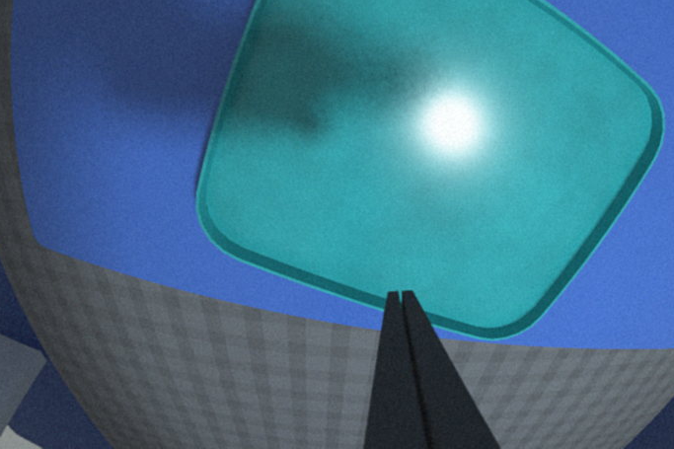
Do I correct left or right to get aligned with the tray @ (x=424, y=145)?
Right.
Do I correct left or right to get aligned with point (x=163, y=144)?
Left.
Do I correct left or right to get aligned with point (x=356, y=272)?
Left.
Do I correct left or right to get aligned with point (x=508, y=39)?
Right.
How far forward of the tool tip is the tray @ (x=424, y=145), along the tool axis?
Around 10.4 cm.
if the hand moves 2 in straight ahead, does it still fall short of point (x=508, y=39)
Yes.
